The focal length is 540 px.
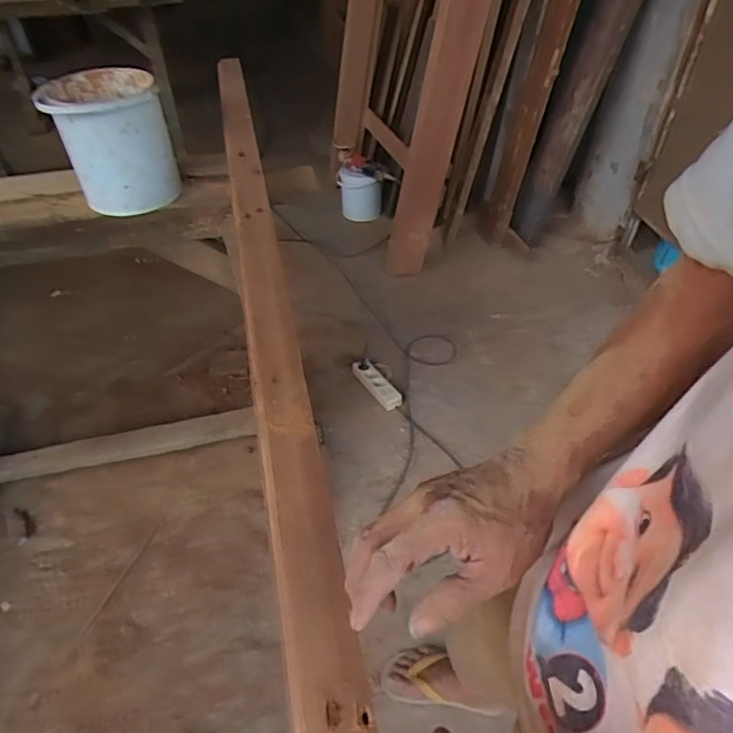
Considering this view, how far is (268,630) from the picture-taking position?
121.2cm

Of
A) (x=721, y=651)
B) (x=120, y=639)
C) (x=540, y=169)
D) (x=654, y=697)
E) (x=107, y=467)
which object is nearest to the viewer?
(x=721, y=651)

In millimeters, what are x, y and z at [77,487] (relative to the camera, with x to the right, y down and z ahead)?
(-781, 326, 1470)

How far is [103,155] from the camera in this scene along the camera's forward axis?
0.909 meters

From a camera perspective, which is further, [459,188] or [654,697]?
[459,188]

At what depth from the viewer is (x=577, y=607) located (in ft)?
1.095

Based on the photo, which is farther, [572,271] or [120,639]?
[572,271]

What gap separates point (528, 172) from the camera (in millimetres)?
2007

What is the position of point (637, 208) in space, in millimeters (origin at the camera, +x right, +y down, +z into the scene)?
(932, -543, 1874)

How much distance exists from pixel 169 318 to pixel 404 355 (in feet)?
2.739

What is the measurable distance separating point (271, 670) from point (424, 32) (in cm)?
236.6

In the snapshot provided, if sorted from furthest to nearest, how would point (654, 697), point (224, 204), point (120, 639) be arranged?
point (120, 639)
point (224, 204)
point (654, 697)

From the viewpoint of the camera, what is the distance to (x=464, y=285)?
205.9cm

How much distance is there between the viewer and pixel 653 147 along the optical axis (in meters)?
1.708

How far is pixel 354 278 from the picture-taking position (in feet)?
6.800

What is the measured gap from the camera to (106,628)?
1.224 metres

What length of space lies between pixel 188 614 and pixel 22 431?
77.6cm

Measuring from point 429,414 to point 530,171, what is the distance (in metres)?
1.021

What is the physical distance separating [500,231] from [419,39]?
97.5 cm

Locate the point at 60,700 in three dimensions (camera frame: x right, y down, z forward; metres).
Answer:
(-0.629, 0.687, 1.119)

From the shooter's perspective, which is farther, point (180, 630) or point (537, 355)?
point (537, 355)

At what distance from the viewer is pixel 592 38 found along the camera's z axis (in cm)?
168.4
